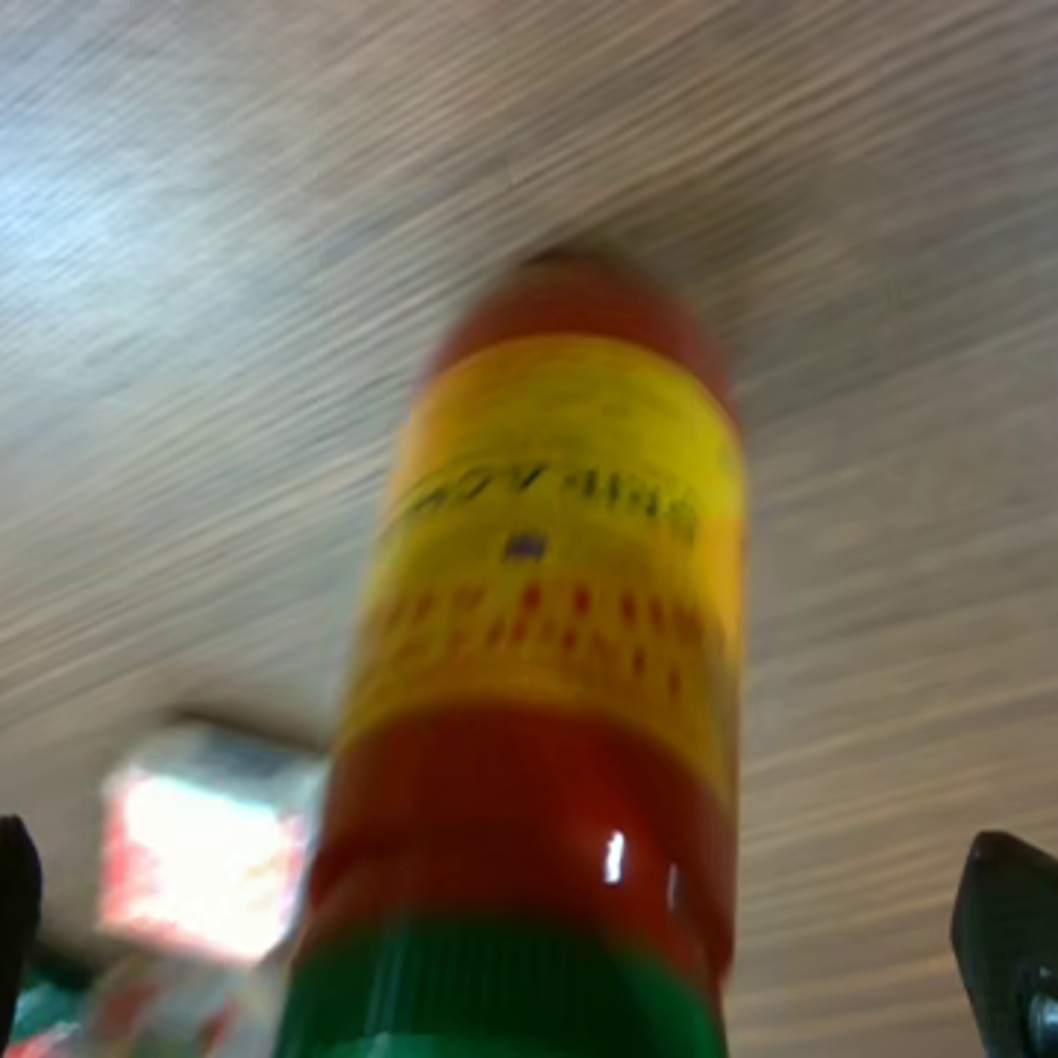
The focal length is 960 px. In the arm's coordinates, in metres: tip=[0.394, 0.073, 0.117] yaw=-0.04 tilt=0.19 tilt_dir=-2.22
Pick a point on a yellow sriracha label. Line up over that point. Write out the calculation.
Yellow sriracha label: pixel (553, 577)
Going straight down, the gripper lands at: (496, 861)
Gap right in the picture: about 0.004 m
Gap up in the picture: about 0.008 m
Picture right, in the arm's axes = (cos(yaw), sin(yaw)) = (cos(-0.04), sin(-0.04)) = (0.999, -0.040)
Picture up, in the arm's axes = (-sin(yaw), cos(yaw)) = (0.040, 0.999)
Move = gap right * picture right + gap up * picture up = 0.004 * (0.999, -0.040) + 0.008 * (0.040, 0.999) = (0.004, 0.008) m
New position = tip + move = (0.394, 0.073) + (0.004, 0.008) = (0.398, 0.081) m
Length of the move = sqrt(0.004^2 + 0.008^2) = 0.009 m
Already lined up (within 0.02 m)? 0.009 < 0.02, so yes
